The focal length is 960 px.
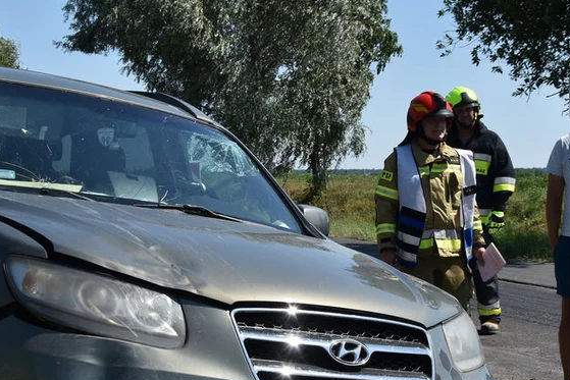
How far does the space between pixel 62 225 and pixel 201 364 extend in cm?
77

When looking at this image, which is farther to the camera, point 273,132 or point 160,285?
point 273,132

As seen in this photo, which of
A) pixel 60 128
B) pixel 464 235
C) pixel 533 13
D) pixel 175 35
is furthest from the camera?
pixel 175 35

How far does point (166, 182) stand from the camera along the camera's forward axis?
433 cm

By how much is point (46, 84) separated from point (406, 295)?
6.64 feet

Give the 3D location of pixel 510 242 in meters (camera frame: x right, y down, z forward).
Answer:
(4.53, 1.07, 19.35)

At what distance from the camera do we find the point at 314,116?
34474mm

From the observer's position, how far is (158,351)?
2.87m

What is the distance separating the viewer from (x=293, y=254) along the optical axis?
3.64 metres

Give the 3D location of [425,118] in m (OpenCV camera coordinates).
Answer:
(0.86, -0.43, 5.89)

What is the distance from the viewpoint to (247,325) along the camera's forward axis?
119 inches

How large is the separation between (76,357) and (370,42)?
124 feet

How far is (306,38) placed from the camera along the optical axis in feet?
106

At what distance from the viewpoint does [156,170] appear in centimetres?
436

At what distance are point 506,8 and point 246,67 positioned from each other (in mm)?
12779

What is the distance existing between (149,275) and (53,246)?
326mm

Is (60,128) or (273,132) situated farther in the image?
(273,132)

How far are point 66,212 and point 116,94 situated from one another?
4.52 ft

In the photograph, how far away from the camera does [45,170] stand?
4.00 meters

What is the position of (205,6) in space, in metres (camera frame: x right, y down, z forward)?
(-2.59, -5.98, 31.72)

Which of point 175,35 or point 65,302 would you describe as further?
point 175,35

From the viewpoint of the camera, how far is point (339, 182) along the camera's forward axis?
45034mm

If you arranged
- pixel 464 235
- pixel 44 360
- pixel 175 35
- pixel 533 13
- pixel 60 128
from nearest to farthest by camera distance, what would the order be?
pixel 44 360 < pixel 60 128 < pixel 464 235 < pixel 533 13 < pixel 175 35
